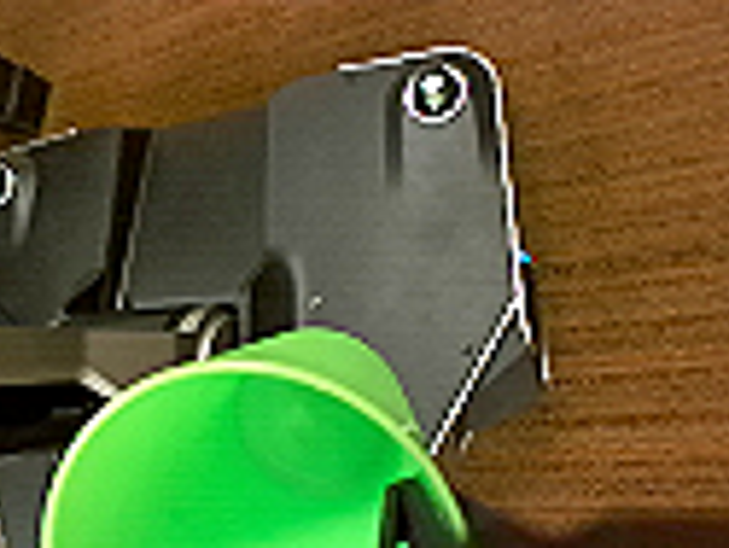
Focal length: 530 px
Comparing point (615, 253) and point (475, 131), the smaller distance from the camera belongs to point (475, 131).
Comparing point (492, 32) and point (282, 26), the smaller distance from the camera belongs to point (492, 32).
Comparing point (364, 329) and point (218, 96), the smaller distance from the camera belongs to point (364, 329).
Point (539, 55) lies at roughly 62 centimetres from the camera.
Going straight from point (492, 32) to point (218, 96) covers 36 centimetres.
Point (282, 26) and point (364, 329) sit about 50 centimetres from each other.
